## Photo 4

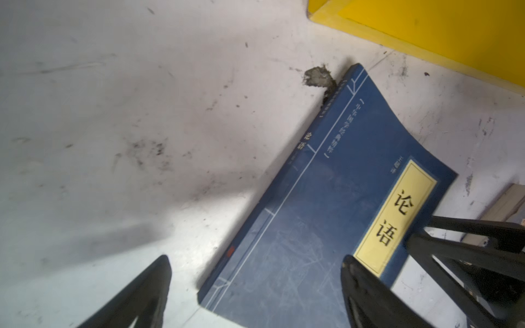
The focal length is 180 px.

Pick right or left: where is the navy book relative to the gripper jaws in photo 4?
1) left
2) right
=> 2
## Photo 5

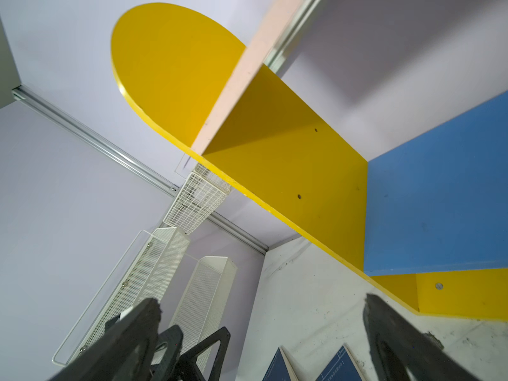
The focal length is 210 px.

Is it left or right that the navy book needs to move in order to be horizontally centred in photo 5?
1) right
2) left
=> 2
